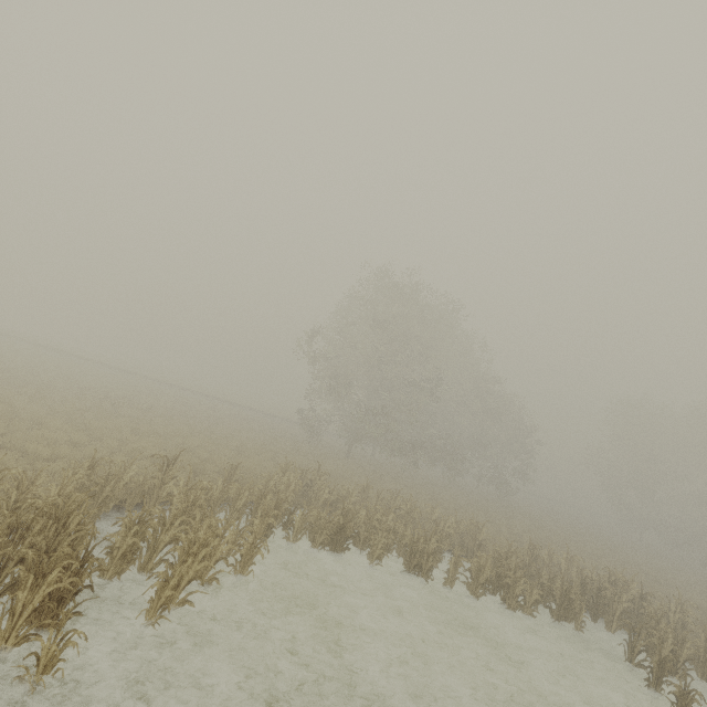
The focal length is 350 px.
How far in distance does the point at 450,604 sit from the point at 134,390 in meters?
27.1

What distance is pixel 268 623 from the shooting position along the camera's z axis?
8.34 metres

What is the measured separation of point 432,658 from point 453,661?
2.21 feet

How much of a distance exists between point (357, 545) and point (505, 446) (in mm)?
29148

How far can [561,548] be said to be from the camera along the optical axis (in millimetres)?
23766

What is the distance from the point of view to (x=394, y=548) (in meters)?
13.6

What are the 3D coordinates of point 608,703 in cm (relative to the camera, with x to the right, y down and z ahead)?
(699, 960, 970)

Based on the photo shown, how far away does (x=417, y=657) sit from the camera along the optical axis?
897 centimetres

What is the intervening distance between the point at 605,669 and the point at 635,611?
14.7 ft

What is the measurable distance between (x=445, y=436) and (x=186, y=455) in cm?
2404

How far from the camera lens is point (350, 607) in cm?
1025

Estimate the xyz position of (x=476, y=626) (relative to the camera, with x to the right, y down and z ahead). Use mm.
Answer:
(3953, 8774, 11344)

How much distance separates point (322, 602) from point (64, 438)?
427 inches

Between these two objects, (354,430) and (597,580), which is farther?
(354,430)

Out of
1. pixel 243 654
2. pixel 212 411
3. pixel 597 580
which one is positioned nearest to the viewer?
pixel 243 654

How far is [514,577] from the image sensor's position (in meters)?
12.5

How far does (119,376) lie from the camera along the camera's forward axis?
1371 inches

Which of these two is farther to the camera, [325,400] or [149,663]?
[325,400]

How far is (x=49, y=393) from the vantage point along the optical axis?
19031 millimetres

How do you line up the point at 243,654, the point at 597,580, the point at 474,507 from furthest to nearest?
the point at 474,507
the point at 597,580
the point at 243,654

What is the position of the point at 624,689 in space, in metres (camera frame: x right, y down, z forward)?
(8.04, 9.97, 10.48)

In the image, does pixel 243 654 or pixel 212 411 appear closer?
pixel 243 654

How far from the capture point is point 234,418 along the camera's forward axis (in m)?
32.3
